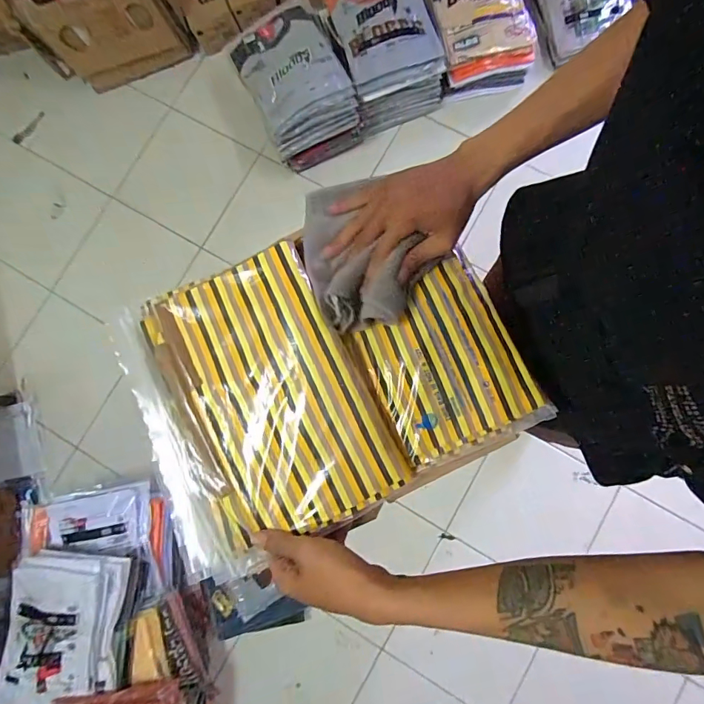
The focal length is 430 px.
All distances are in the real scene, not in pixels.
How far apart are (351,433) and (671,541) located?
1242 millimetres

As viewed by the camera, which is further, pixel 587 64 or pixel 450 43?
pixel 450 43

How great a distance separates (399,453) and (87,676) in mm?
1253

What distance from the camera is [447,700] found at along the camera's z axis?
4.457 ft

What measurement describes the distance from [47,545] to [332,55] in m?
1.650

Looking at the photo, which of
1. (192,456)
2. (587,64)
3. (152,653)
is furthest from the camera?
(152,653)

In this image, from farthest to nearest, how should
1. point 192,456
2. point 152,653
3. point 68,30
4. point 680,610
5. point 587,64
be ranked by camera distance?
point 68,30 > point 152,653 > point 192,456 > point 587,64 > point 680,610

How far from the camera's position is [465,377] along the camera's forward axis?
43.4cm

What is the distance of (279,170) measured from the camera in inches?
63.35

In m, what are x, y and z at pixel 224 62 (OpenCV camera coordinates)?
(-0.469, -1.090, 1.649)

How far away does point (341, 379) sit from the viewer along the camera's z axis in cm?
44.0

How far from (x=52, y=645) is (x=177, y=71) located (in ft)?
6.004

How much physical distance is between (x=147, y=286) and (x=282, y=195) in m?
0.655

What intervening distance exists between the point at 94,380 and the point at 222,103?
1.080 metres

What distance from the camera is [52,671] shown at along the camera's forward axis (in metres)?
1.187

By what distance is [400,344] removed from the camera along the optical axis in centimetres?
44.6

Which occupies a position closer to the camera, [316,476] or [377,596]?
[377,596]

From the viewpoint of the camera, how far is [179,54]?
5.310ft

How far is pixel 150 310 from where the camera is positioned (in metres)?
0.499

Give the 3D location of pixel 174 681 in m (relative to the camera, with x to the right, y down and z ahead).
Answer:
(-0.463, 0.875, 1.245)

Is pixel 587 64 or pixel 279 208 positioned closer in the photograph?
pixel 587 64

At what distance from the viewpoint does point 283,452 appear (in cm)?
44.3

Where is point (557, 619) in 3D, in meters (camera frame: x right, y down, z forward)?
(0.148, 0.190, 0.303)
